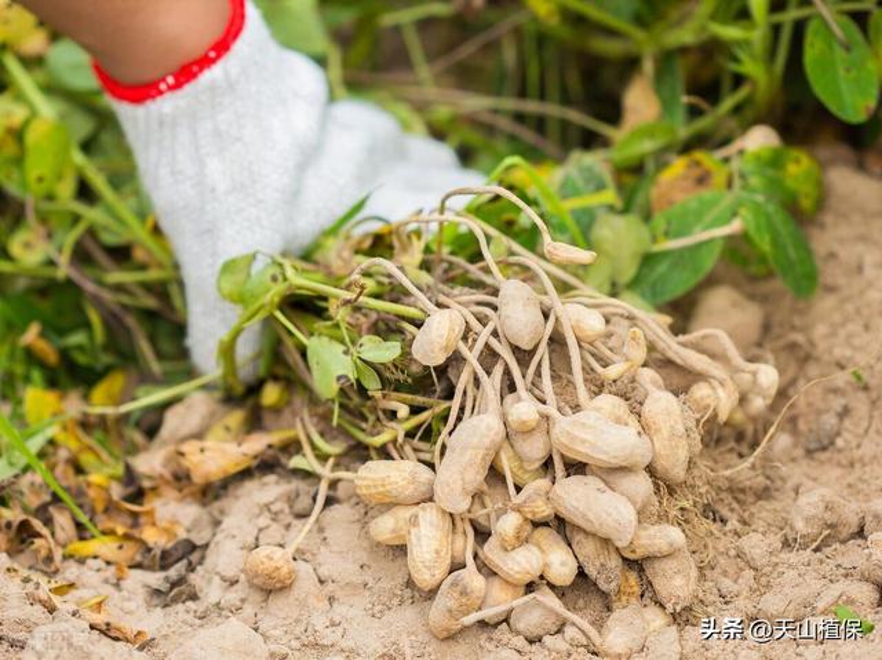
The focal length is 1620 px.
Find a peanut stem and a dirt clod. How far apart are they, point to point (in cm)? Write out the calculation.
Peanut stem: pixel (565, 327), depth ≈ 60.3 cm
Dirt clod: pixel (824, 517), depth ≈ 61.8 cm
Offset across the image ≈ 12.4 cm
Depth offset = 61.8 - 60.3 = 1.5 cm
Straight-line distance = sqrt(offset across the image^2 + depth offset^2) = sqrt(12.4^2 + 1.5^2) = 12.5 cm
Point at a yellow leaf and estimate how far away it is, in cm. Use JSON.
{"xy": [106, 549], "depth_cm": 66.2}
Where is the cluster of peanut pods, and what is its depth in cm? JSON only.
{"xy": [554, 441], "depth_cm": 58.2}
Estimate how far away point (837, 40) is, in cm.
74.1
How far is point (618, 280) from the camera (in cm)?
70.8
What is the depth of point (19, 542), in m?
0.66
